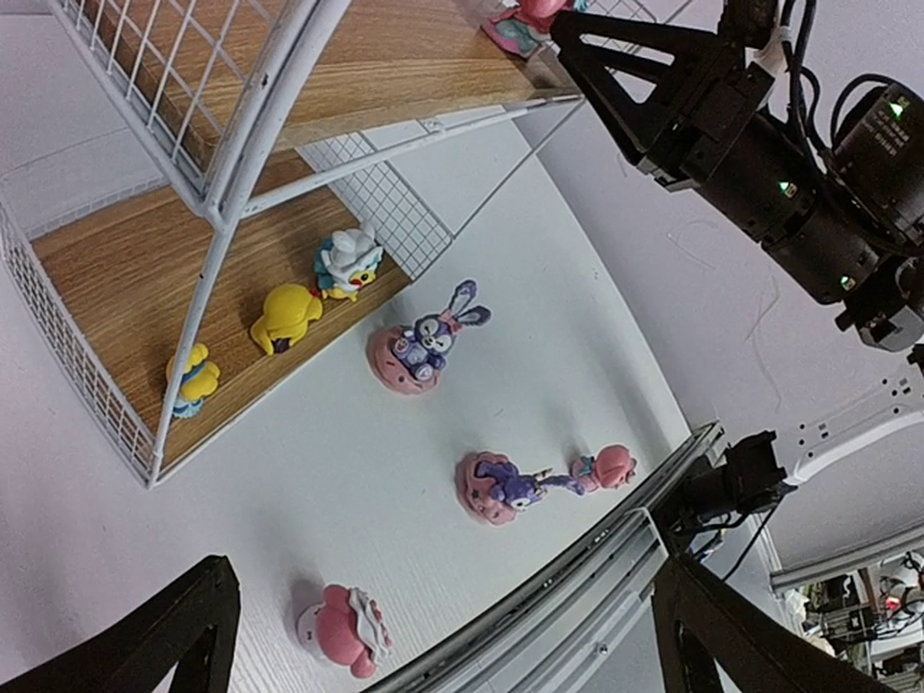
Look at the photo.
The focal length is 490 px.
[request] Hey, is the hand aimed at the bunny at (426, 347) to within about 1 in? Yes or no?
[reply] No.
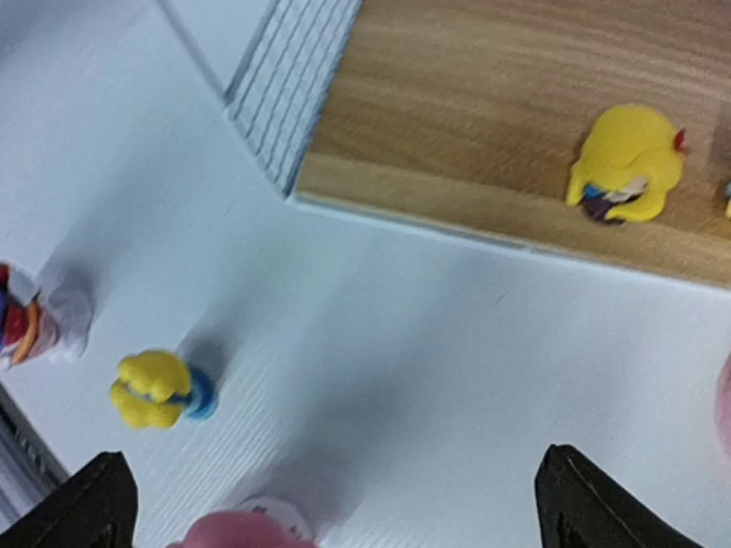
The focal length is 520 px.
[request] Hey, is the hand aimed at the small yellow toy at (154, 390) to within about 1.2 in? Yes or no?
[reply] No.
